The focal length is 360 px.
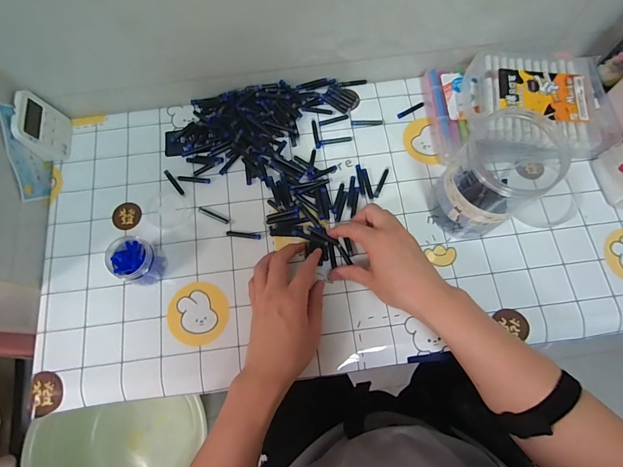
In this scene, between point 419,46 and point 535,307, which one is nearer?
point 535,307

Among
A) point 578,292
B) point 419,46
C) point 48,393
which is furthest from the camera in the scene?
point 419,46

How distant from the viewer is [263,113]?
539 millimetres

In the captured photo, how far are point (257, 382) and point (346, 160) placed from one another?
0.324 meters

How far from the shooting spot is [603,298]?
47.4cm

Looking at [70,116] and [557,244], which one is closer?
[557,244]

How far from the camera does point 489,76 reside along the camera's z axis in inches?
20.44

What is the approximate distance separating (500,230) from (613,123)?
0.253 m

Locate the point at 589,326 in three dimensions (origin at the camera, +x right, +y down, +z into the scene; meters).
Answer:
(0.362, 0.121, 0.468)

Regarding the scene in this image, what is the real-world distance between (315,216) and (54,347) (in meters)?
0.366

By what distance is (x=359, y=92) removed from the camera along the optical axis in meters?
0.570

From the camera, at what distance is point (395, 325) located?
46.0 centimetres

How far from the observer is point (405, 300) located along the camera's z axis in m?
0.394

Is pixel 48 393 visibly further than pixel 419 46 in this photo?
No

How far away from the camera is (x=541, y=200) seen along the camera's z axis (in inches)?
20.22

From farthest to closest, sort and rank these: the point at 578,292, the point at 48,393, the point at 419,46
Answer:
the point at 419,46 > the point at 578,292 > the point at 48,393

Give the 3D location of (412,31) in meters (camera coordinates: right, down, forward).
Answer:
(0.144, -0.289, 0.516)

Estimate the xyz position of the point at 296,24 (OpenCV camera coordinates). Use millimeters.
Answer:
(-19, -266, 458)

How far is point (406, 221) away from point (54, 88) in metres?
0.533

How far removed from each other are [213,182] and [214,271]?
0.130 meters

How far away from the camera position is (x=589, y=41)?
22.28 inches

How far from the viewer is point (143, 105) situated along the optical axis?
563 millimetres

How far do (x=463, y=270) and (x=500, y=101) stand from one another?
0.243 meters
